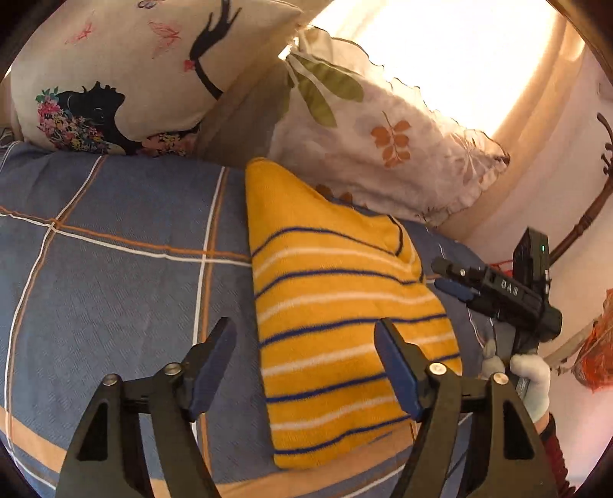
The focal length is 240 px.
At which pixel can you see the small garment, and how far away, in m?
(345, 307), 0.162 m

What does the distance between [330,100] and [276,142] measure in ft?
0.33

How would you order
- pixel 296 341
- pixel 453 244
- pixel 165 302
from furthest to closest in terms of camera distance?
pixel 453 244
pixel 165 302
pixel 296 341

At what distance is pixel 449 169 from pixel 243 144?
36.0cm

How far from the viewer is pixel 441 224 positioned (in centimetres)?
54.4

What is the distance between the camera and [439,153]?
32.0 centimetres

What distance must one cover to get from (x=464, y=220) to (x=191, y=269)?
67.6 centimetres

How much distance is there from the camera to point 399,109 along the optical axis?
26.4cm

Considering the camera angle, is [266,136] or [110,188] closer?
[110,188]

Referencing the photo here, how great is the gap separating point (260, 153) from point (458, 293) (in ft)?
1.15

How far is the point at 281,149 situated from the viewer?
319mm

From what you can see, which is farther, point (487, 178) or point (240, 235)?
point (487, 178)

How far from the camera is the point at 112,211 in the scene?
0.18 meters

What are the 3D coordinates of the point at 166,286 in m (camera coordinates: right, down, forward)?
(-0.117, 0.024, 0.173)

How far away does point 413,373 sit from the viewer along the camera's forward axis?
0.07 meters

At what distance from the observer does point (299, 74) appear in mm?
219

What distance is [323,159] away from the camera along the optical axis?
1.076ft

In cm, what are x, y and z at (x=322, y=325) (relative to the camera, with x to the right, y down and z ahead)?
(1.1, 4.4, 14.9)

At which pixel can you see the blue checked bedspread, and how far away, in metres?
[115, 249], 0.166 metres
